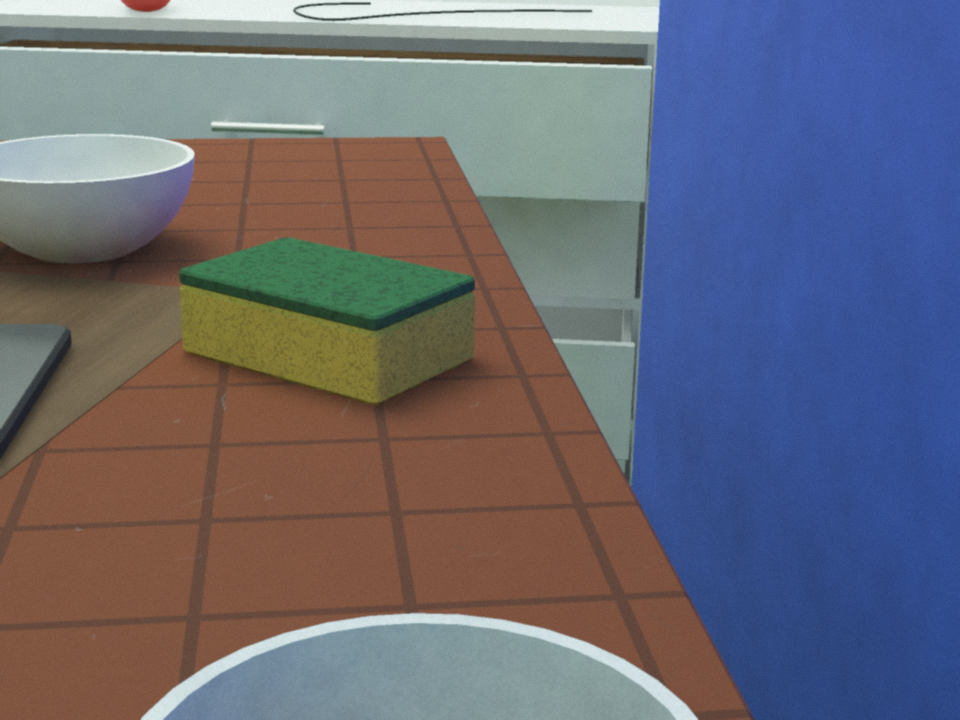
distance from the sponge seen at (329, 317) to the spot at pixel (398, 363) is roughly 0.03 m
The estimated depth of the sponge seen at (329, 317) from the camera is 0.54 m.
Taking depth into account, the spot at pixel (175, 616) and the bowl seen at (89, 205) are 0.33 m apart.
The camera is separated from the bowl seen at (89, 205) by 0.67 m.
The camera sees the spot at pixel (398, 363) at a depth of 0.54 m.
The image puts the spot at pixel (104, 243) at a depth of 0.69 m.
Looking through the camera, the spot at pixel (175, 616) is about 0.39 m away.
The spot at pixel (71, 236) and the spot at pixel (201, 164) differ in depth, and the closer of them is the spot at pixel (71, 236).
